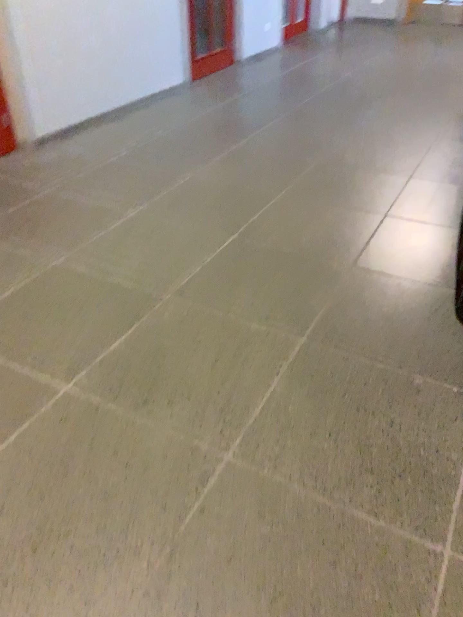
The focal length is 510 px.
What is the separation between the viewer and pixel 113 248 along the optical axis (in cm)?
281

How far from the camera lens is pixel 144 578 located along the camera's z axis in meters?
1.36

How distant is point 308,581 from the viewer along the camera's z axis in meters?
1.35

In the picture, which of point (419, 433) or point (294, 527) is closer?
point (294, 527)

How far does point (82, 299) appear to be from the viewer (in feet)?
7.96

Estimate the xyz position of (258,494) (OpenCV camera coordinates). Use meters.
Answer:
(0.08, 0.59, 1.57)

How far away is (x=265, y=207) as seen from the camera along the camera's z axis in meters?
3.24

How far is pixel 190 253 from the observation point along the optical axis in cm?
277

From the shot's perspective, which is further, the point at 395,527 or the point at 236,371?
the point at 236,371

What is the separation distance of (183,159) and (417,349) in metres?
2.51

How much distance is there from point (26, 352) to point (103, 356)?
32 centimetres

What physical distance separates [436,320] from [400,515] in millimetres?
1032

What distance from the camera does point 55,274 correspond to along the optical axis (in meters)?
2.59

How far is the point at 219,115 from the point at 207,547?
429cm

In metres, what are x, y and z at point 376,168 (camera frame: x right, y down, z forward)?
(1.07, -0.98, 3.78)

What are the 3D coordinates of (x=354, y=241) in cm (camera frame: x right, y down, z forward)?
(69, -34, 288)

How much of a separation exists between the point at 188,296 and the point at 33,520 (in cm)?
121

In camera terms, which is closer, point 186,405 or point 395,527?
point 395,527

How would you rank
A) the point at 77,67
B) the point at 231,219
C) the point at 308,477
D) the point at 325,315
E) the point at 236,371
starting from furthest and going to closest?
the point at 77,67 > the point at 231,219 > the point at 325,315 > the point at 236,371 > the point at 308,477

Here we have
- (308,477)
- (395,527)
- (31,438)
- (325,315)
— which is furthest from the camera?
(325,315)

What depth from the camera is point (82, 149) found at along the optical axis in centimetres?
413

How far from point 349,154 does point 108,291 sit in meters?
2.45

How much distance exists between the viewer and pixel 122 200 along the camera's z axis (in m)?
3.33
